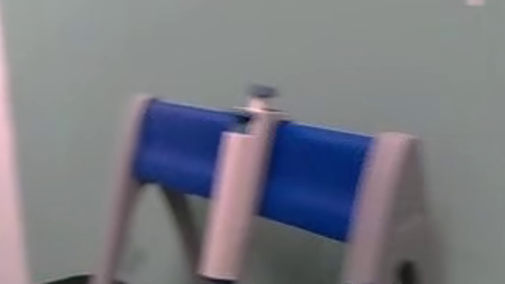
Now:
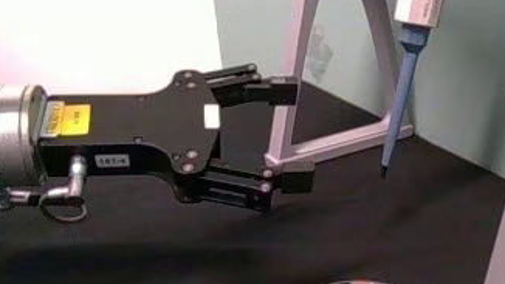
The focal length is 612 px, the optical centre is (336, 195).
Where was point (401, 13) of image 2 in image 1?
[207, 267]
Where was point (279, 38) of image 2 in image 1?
[89, 233]
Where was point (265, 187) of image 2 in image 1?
out of view
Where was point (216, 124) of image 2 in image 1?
out of view
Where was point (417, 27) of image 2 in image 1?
[222, 281]
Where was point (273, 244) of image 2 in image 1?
out of view
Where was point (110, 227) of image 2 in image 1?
out of view
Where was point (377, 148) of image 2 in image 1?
out of view
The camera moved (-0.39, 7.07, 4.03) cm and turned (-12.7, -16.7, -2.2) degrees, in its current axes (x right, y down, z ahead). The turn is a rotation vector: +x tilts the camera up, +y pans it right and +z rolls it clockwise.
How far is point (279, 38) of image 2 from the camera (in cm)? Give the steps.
Same point in image 1: (89, 233)
Lens distortion: small
Corrected for the turn = (89, 233) rotated by (12.7, 16.7, 2.2) degrees = (280, 92)
Parallax in y = 92 - 38 = 54 px
Pixels from centre = 92 - 195 = -103 px
Depth = (focal length * move down - pixels from centre * move ahead) / parallax = (612 * 7.07 - (-103) * 4.03) / 54 = (4326.84 - (-415.09)) / 54 = 4741.93 / 54 = 87.8 cm
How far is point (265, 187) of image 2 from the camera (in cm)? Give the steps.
Same point in image 1: out of view, so can't triangulate
Depth by eye ~ 32.4 cm
